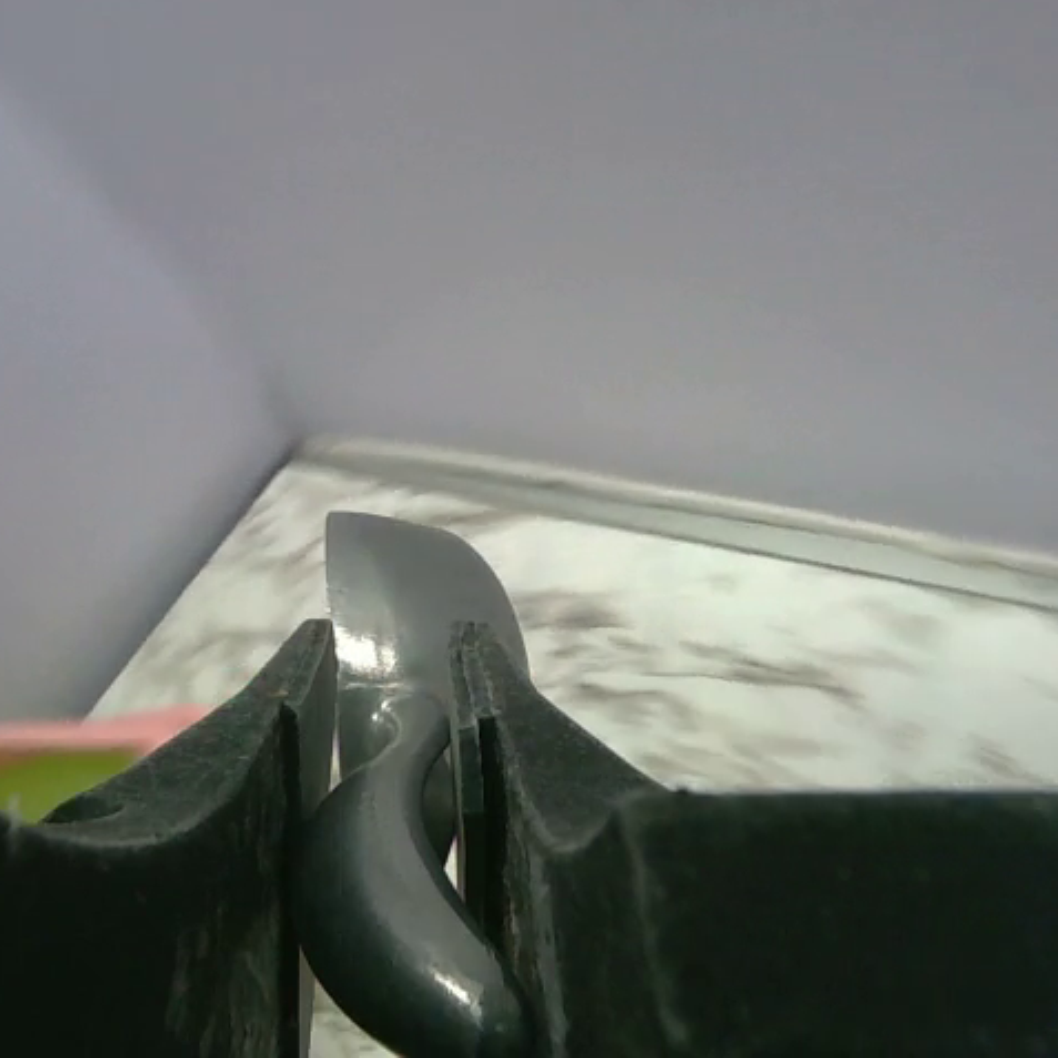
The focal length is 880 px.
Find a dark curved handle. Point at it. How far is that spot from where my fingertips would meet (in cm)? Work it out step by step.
Where the fingertips would meet: pixel (394, 637), depth ≈ 14.9 cm
Dark curved handle: pixel (393, 945), depth ≈ 8.6 cm
Ahead = object depth − fingertip depth = 8.6 − 14.9 = -6.3 cm
Right of the fingertips ≈ 0.3 cm
Down from the fingertips ≈ 2.3 cm
Total distance = √(ahead² + right² + down²) = √((-6.3)² + 0.3² + 2.3²) = 6.7 cm
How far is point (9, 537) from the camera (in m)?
0.73
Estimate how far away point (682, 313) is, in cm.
47.9
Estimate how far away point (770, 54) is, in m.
0.34
